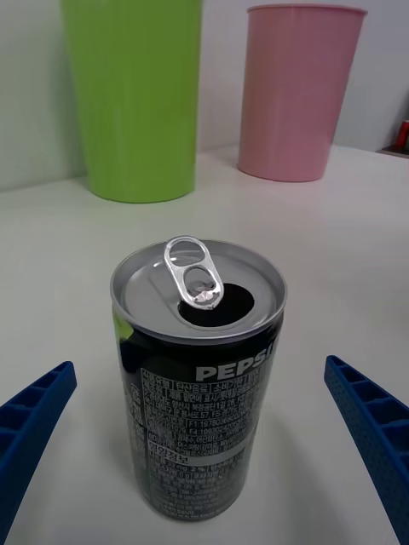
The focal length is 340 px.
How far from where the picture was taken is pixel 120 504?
5.49 inches

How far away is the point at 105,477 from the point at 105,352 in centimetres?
7.7

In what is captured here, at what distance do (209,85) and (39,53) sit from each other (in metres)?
0.300

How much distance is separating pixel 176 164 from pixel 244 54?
0.370 meters

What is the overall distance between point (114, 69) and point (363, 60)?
2.923 feet

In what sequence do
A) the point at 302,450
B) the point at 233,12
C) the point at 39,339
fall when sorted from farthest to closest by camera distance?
1. the point at 233,12
2. the point at 39,339
3. the point at 302,450

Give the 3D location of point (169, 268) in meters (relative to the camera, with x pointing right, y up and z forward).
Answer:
(-0.011, 0.002, 0.105)

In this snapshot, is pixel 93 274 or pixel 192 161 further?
pixel 192 161

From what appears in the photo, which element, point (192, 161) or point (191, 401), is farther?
point (192, 161)

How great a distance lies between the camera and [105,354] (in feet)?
0.689

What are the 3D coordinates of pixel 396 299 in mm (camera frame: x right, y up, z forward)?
(157, -20, 270)

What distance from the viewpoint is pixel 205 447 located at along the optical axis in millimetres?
105

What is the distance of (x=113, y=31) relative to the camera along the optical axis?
1.069 feet

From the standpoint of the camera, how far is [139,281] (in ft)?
0.339

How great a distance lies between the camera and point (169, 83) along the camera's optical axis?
365 mm

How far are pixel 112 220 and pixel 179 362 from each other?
0.321 m

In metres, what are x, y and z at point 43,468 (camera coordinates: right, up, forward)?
(-0.073, -0.089, 0.151)

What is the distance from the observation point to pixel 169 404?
0.313 ft

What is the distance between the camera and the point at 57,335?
22.2cm

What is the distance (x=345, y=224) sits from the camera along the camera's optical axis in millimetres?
394

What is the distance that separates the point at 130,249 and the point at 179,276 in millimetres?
234

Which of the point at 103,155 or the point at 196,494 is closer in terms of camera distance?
the point at 196,494

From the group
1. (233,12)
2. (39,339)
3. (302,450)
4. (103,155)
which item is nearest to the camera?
(302,450)
